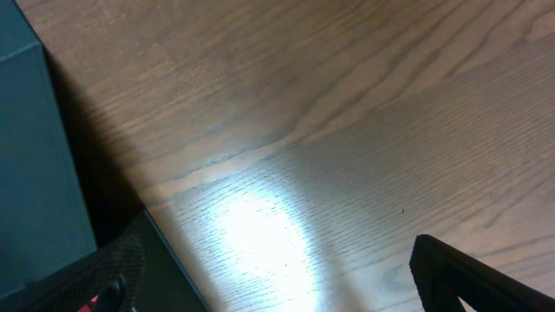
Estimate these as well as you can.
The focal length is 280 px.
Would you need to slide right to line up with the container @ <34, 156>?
nope

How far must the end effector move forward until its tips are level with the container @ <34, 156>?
120 millimeters along the approach axis.

